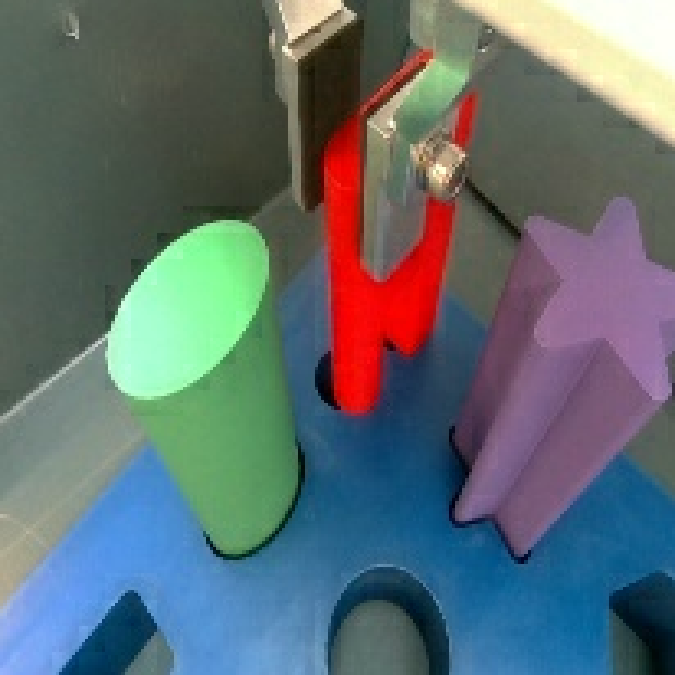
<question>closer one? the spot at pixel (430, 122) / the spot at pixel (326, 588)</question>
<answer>the spot at pixel (430, 122)</answer>
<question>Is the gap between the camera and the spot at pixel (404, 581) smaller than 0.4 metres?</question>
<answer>yep</answer>
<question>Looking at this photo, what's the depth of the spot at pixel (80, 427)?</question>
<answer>roughly 0.267 metres</answer>
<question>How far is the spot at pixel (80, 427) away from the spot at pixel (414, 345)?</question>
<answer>roughly 0.179 metres</answer>
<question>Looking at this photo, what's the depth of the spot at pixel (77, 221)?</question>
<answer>roughly 0.256 metres</answer>
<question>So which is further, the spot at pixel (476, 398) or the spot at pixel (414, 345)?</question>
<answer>the spot at pixel (414, 345)</answer>
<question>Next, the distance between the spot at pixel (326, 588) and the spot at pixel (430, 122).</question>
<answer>roughly 0.135 metres</answer>
